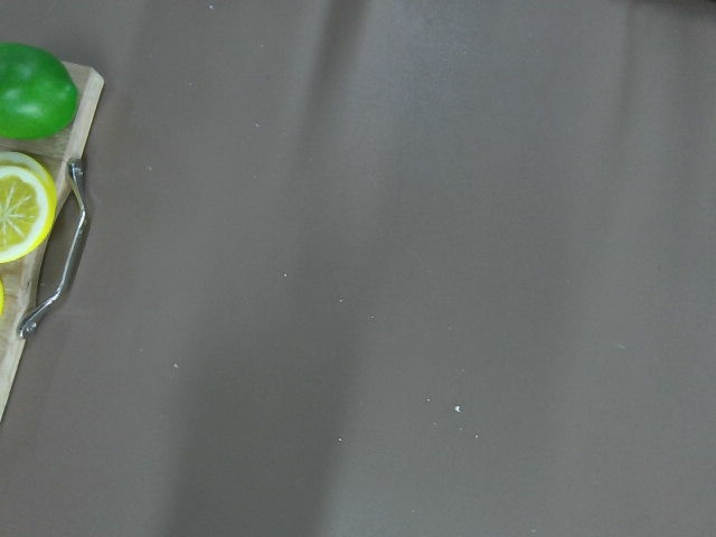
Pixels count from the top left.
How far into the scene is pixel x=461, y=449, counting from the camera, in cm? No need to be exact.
It's 32 centimeters away.

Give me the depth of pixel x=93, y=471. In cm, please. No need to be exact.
32 centimeters, roughly.

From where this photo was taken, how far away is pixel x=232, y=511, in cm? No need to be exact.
Its depth is about 31 centimeters.

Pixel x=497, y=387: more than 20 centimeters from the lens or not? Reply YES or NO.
YES

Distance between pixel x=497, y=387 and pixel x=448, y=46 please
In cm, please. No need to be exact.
Looks like 23 centimeters.

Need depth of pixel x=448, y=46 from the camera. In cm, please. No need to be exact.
Looks like 35 centimeters.

